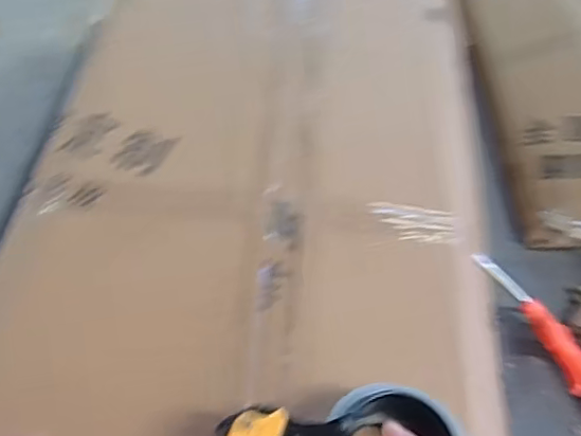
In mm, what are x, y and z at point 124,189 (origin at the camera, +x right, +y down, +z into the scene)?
(-167, -28, 591)

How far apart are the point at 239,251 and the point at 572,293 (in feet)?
1.595

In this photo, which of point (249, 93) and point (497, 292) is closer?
point (249, 93)

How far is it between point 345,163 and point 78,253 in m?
0.283

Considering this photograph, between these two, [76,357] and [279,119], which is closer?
[76,357]

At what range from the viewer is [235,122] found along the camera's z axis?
0.658 metres

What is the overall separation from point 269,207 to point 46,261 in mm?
214

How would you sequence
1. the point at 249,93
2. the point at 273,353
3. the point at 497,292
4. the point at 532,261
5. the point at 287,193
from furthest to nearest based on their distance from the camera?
the point at 532,261, the point at 497,292, the point at 249,93, the point at 287,193, the point at 273,353

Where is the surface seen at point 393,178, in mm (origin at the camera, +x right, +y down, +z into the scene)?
(102, -40, 630)

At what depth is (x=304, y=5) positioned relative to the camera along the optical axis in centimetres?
83.4

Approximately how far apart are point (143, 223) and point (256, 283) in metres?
0.129

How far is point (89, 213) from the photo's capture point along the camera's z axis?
56.6cm

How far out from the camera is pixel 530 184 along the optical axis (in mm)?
919

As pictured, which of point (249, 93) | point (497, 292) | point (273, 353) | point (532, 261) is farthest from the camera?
point (532, 261)

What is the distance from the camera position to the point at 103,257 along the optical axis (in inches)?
21.40

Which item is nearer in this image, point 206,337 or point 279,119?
point 206,337

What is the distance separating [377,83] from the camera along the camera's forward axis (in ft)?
2.384

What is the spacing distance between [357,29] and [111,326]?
1.619ft

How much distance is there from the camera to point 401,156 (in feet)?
2.150

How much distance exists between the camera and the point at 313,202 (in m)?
0.600

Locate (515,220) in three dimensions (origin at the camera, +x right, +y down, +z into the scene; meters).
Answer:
(0.331, 0.004, 0.933)

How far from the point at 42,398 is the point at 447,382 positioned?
1.063 ft

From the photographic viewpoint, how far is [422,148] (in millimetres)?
671
